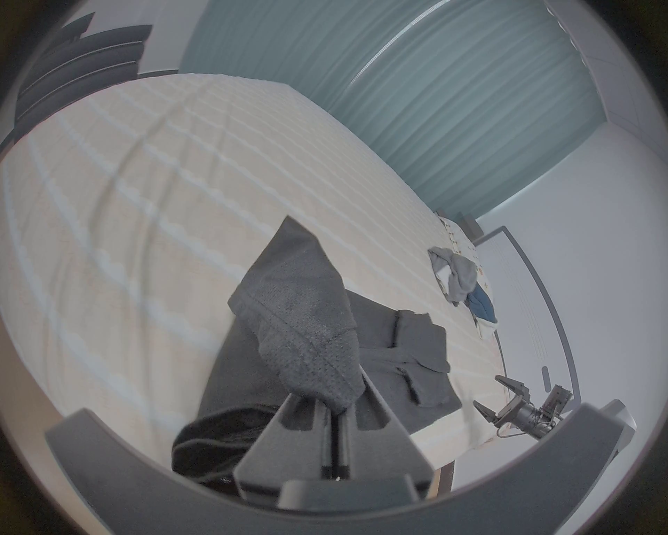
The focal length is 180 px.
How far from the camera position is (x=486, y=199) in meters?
1.326

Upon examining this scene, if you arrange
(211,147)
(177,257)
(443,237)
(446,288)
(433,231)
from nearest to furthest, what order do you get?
1. (177,257)
2. (211,147)
3. (446,288)
4. (433,231)
5. (443,237)

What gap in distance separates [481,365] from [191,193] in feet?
3.198

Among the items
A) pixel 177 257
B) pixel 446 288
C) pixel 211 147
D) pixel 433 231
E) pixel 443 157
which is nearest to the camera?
pixel 177 257

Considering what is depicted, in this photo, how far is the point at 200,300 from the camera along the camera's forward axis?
0.143m

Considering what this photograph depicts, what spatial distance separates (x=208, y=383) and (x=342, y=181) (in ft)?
1.597

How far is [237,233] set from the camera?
0.200 m

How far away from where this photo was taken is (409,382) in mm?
241

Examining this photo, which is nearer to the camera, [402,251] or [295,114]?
[402,251]

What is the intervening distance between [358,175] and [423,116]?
1092mm

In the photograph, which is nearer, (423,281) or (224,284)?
(224,284)

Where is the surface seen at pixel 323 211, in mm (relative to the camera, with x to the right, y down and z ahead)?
(-19, -105, 329)

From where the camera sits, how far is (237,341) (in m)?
0.137

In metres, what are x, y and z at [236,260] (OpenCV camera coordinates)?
(-0.106, -0.008, 0.185)

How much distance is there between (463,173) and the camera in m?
1.230

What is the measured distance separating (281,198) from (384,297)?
0.249m

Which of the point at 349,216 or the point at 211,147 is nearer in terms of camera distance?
the point at 211,147

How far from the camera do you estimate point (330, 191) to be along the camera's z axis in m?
0.386

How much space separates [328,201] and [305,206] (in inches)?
2.88

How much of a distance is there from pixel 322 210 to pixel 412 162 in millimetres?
1406

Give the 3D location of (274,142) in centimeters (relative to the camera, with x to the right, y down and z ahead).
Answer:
(-13.2, -28.4, 34.6)

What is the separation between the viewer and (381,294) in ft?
1.053

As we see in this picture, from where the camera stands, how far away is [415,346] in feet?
0.952
